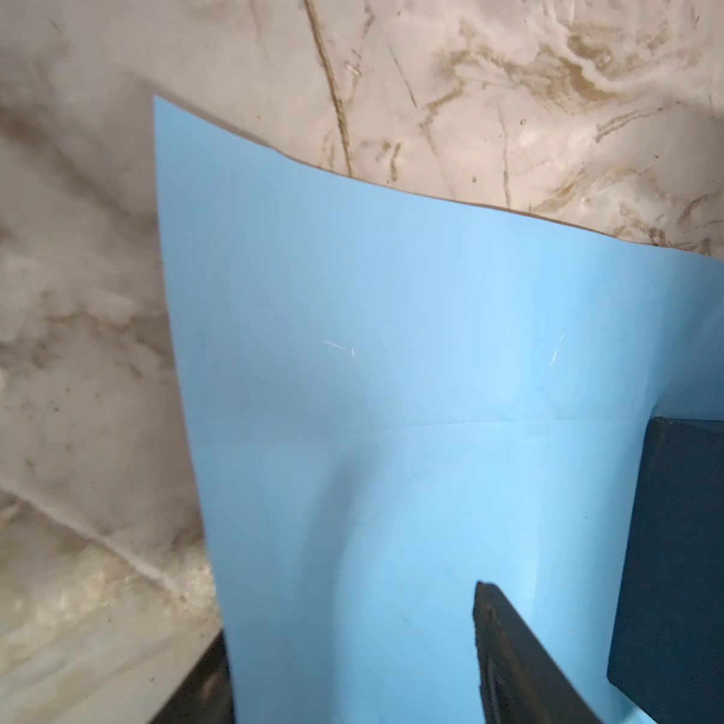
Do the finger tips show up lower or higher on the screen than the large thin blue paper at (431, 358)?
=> lower
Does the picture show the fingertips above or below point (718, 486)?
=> below
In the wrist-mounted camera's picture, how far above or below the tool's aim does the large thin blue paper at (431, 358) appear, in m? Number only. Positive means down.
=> -0.031
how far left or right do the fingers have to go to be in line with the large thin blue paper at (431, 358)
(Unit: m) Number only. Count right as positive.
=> +0.021
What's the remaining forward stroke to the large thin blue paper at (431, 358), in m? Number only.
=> 0.069
